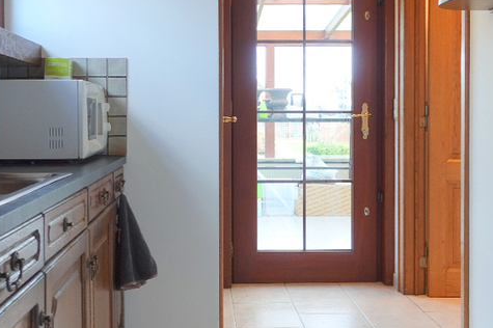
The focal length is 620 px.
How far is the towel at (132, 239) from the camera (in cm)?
231.9
